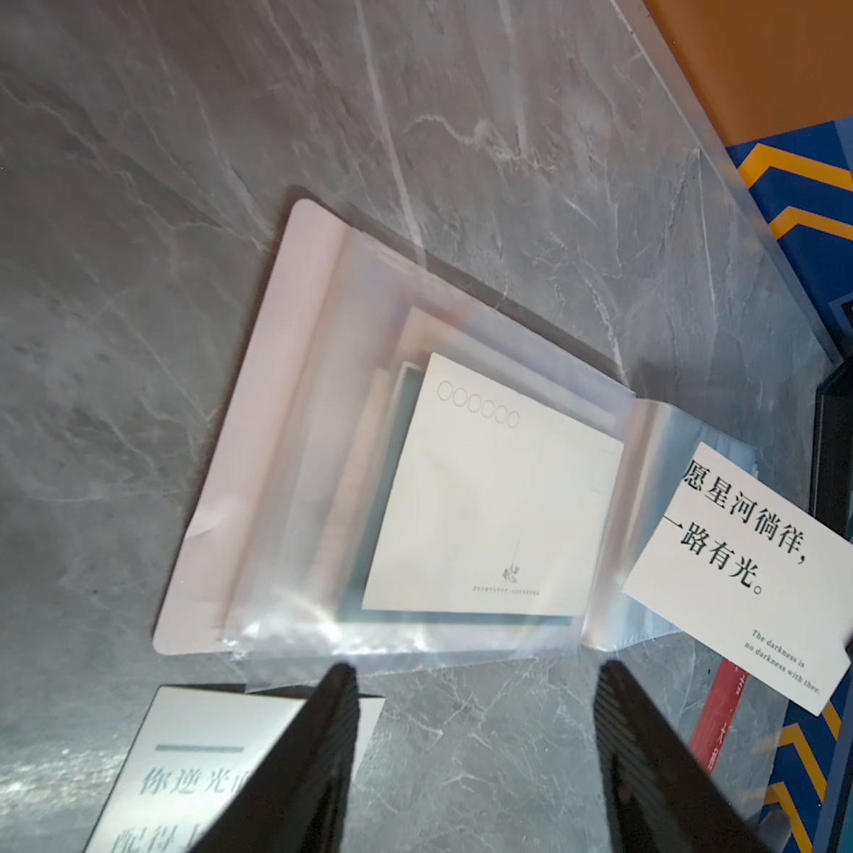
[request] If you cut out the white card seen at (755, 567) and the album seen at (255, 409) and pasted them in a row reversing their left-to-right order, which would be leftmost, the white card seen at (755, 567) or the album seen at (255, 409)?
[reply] The white card.
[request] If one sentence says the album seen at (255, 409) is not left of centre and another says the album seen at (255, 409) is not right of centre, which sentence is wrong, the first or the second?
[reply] The first.
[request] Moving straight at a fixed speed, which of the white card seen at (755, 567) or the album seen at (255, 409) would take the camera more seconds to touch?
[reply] The white card.
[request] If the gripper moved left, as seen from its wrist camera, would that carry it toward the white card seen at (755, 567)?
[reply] No.
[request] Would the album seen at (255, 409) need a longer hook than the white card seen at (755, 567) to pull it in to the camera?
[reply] No.
